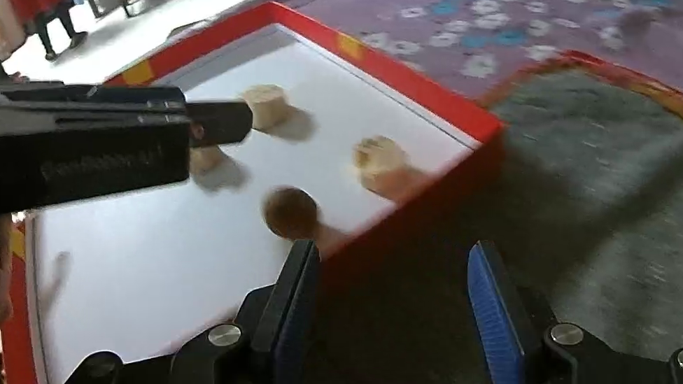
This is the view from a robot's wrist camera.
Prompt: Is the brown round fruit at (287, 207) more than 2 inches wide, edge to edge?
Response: no

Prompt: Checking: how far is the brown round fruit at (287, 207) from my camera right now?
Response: 7.1 inches

